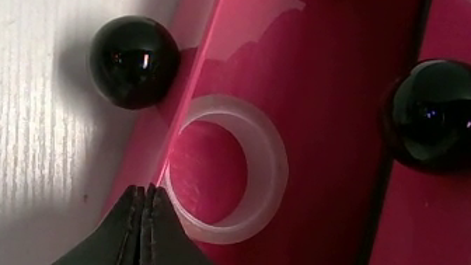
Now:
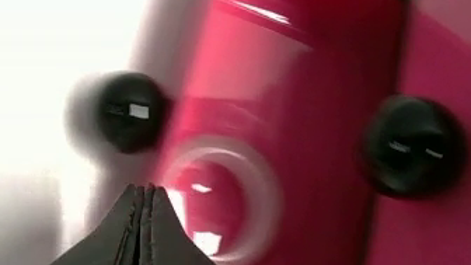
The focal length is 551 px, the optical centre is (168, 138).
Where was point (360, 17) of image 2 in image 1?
out of view
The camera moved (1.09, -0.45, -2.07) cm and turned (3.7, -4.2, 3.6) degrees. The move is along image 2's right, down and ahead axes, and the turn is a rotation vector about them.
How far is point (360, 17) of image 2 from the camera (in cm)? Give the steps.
In image 1: out of view, so can't triangulate
Estimated depth ≈ 23.9 cm
